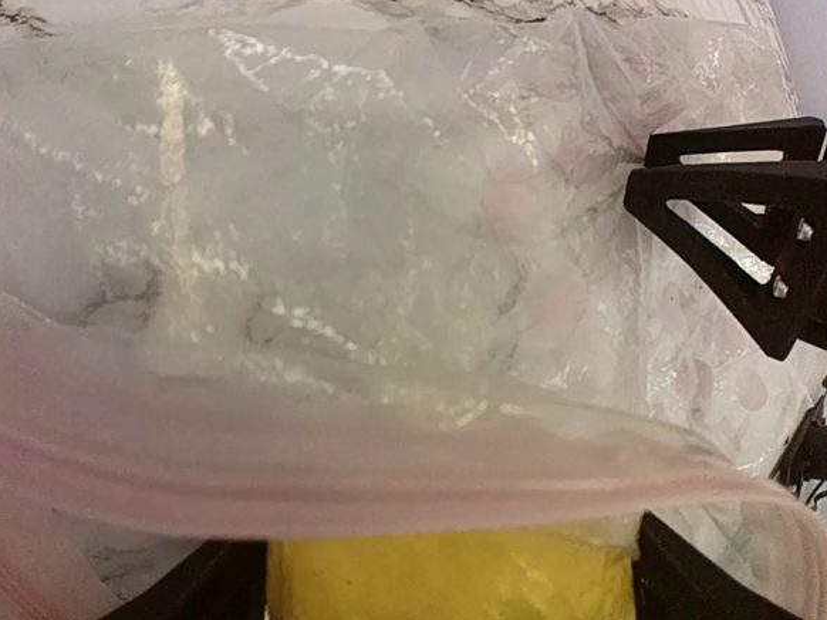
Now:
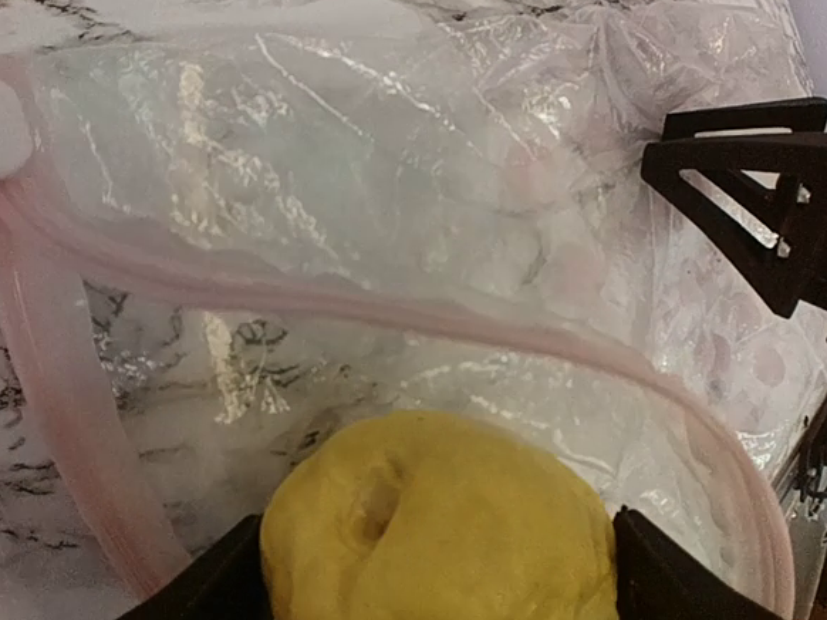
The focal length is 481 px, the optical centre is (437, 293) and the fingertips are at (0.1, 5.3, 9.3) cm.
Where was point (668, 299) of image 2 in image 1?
[651, 329]
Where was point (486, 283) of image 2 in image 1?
[460, 317]
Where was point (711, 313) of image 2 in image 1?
[693, 339]
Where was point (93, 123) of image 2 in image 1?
[35, 134]
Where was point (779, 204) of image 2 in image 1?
[770, 232]
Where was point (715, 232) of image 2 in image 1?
[704, 267]
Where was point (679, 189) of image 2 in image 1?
[666, 221]
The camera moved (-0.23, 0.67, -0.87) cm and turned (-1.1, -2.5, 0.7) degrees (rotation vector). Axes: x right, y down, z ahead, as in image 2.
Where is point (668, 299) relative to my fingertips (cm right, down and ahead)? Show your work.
Same point in image 1: (651, 329)
Lens distortion: too large to triangulate
Estimated depth: about 19.7 cm
Right of the camera: about 10.3 cm
Down from the camera: about 0.3 cm
Offset = (right, down, depth) - fingertips = (10.3, 0.3, 19.7) - (0.1, 5.3, 9.3) = (10.2, -5.0, 10.4) cm
If I closed now, would that point be between the fingertips? no
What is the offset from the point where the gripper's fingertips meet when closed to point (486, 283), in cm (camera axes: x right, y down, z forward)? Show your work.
Same point in image 1: (460, 317)
Lens distortion: small
With the camera's turn undone = (460, 317) rotated by (1.1, 2.5, -0.7) degrees = (481, 307)
Parallax in y = 307 - 283 = 24 px
Pixels from centre = 307 - 293 = 14 px
Depth = (focal length * move down - pixels from centre * move ahead) / parallax = (481 * 0.67 - 14 * (-0.87)) / 24 = (322.27 - (-12.18)) / 24 = 334.45 / 24 = 13.9 cm
Right of the camera = (x - centre x) * depth / focal length = (486 - 437) * 13.9 / 481 = 1.4 cm
Down from the camera = (y - centre y) * depth / focal length = (283 - 293) * 13.9 / 481 = -0.3 cm
Offset = (right, down, depth) - fingertips = (1.4, -0.3, 13.9) - (0.1, 5.3, 9.3) = (1.3, -5.6, 4.6) cm
If I closed now, would that point be between the fingertips? no
